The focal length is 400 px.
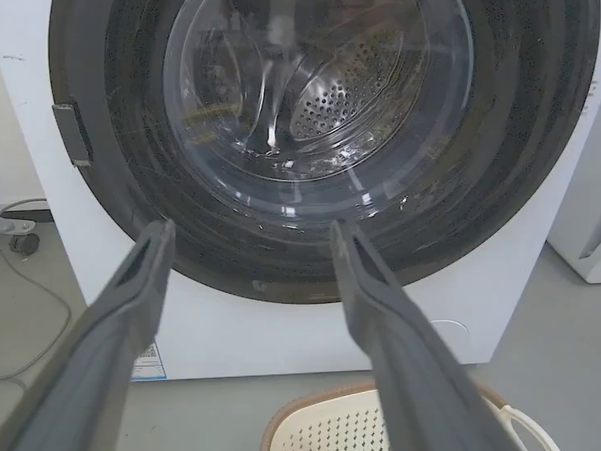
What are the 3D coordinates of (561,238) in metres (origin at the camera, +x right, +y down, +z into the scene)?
(0.568, 0.027, 0.915)

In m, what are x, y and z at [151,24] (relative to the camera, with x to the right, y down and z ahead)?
(-0.131, -0.177, 0.331)

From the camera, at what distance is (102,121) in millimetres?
353

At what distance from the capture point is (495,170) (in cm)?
42.3

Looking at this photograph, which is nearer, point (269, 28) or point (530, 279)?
point (269, 28)

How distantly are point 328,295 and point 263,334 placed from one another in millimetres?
150

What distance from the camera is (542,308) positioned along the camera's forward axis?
817 millimetres

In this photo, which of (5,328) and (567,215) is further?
(567,215)

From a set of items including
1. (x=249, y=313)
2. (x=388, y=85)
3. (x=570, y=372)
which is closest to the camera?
(x=388, y=85)

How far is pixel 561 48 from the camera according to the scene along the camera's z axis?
0.352m

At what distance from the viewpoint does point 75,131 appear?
0.338 meters

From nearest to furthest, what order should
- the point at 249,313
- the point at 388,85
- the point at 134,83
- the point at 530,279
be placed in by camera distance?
the point at 134,83, the point at 388,85, the point at 249,313, the point at 530,279

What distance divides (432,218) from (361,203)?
8.0 centimetres

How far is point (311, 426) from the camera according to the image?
502mm

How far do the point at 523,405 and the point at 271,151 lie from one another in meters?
0.556

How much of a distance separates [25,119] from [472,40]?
44.1 cm

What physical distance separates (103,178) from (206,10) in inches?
7.50

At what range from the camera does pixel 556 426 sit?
24.54 inches

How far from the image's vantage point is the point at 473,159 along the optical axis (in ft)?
1.386

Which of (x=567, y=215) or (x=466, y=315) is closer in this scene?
(x=466, y=315)

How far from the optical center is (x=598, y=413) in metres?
0.642

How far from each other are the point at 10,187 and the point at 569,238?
133.8 cm

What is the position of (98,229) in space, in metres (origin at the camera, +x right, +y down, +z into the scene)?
(-0.239, 0.006, 0.451)
